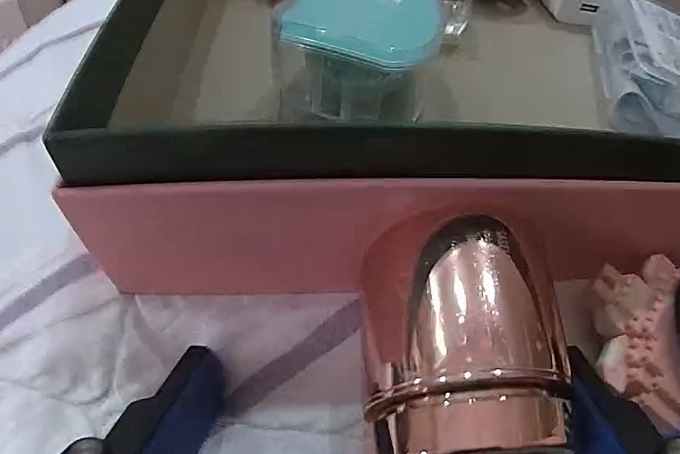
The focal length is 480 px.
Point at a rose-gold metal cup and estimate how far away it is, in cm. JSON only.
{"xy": [466, 351], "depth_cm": 8.6}
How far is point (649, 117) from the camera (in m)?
0.168
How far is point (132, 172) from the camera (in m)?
0.085
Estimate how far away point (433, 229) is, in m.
0.102
